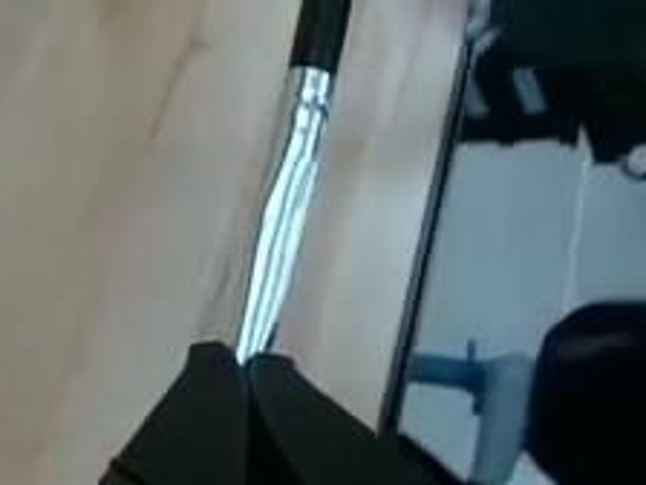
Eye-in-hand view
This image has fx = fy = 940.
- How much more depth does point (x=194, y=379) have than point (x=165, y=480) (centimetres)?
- Behind point (x=165, y=480), at a greater camera distance, sits point (x=194, y=379), by 2.4 cm.
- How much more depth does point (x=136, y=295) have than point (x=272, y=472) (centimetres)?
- Behind point (x=272, y=472), at a greater camera distance, sits point (x=136, y=295), by 16.4 cm.
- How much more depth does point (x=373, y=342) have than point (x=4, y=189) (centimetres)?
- Behind point (x=4, y=189), at a greater camera distance, sits point (x=373, y=342), by 18.3 cm.
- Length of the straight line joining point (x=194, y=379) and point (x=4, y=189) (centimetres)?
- The estimated distance from point (x=4, y=189) to point (x=194, y=379) is 12.5 cm.
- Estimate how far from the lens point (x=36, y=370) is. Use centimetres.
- Along the camera's viewing axis, point (x=36, y=370) is 21.4 cm out.
